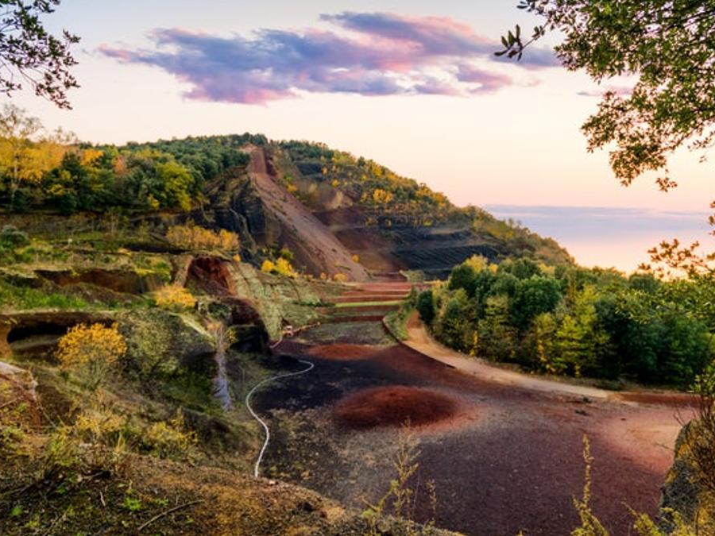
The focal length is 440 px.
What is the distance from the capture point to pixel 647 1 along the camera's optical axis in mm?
3989

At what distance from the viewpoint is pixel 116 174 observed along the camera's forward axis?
175ft

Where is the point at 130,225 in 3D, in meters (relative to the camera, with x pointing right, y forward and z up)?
(-25.95, 50.74, 4.81)

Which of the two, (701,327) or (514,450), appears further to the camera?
(701,327)

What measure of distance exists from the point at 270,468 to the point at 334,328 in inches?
1257

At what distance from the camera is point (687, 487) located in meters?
8.86

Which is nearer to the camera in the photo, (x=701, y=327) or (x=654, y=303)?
(x=654, y=303)

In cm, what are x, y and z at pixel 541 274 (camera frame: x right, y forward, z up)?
(1650, 3885, -58)

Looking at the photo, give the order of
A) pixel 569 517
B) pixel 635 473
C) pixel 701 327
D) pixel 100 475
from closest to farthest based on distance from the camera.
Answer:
pixel 100 475 < pixel 569 517 < pixel 635 473 < pixel 701 327

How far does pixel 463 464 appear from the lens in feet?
61.6

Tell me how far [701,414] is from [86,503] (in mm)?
7285

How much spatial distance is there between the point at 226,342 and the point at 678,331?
107ft

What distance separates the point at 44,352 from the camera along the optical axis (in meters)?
19.1

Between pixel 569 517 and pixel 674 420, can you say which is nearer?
pixel 569 517

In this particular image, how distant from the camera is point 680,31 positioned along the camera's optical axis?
4448mm

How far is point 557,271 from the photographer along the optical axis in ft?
138

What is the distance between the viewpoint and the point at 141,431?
12.9m

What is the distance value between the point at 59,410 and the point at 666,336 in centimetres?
3438

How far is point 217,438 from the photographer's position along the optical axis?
61.6 ft

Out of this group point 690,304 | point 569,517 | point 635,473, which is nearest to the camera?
point 690,304

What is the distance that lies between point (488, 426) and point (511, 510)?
25.0ft

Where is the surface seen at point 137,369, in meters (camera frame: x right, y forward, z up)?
(-10.58, 21.35, -4.92)

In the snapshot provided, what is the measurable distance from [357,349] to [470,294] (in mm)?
12528
